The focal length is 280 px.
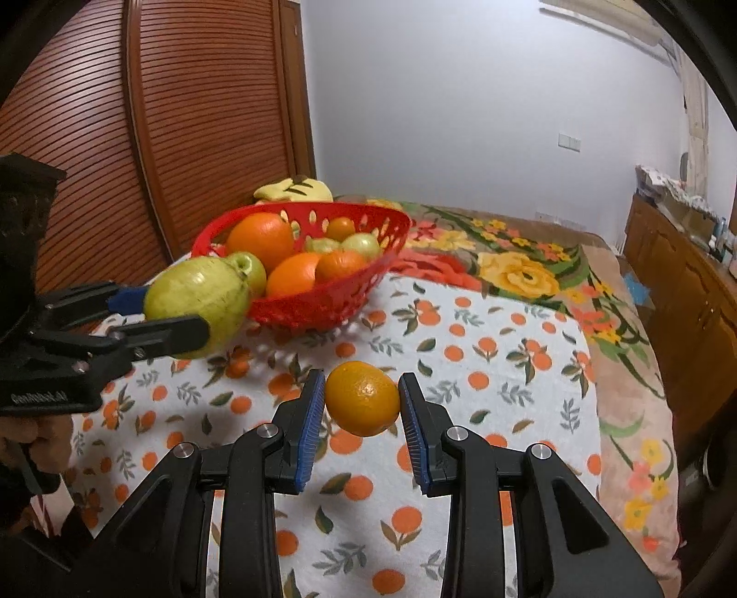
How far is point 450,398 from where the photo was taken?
0.772 feet

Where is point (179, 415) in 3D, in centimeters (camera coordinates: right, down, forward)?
(-18.1, 11.0, 22.5)

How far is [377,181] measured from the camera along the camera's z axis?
2116 mm

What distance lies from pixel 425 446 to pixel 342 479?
5.65 inches

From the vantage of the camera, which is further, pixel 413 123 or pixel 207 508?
pixel 413 123

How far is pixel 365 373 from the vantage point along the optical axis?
0.12 m

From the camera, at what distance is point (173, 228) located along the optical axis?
0.76 metres

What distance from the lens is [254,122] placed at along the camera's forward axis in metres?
0.92

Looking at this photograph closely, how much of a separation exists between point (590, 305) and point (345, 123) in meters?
2.04

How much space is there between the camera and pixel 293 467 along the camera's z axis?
6.9 centimetres

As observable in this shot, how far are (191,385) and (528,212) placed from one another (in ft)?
7.14

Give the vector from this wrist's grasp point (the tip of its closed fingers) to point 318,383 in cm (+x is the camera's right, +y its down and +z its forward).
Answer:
(-1.9, -0.4, -1.8)

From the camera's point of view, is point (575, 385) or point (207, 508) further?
point (575, 385)

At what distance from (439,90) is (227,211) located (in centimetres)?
158.7

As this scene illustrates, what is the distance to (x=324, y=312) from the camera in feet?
0.81

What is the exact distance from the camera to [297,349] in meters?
0.29

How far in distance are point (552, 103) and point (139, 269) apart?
91.92 inches

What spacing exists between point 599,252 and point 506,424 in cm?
124.9

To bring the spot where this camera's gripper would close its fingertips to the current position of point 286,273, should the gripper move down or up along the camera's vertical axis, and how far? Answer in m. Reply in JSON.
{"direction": "up", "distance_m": 0.066}

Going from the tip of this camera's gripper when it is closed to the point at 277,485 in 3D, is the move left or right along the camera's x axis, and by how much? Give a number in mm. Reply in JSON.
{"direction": "left", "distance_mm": 25}

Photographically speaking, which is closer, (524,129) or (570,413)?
(570,413)

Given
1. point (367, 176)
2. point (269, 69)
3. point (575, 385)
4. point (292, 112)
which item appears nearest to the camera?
point (575, 385)

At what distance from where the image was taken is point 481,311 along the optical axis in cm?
32.2

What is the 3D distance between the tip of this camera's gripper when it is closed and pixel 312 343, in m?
0.18

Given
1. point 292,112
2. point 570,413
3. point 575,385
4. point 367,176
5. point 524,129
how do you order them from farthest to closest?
point 367,176 > point 524,129 > point 292,112 > point 575,385 > point 570,413

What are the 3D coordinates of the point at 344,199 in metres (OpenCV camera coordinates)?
(-0.086, -0.535, 1.377)

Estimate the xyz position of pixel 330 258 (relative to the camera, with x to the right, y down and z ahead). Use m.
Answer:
(-0.027, -0.040, 0.240)
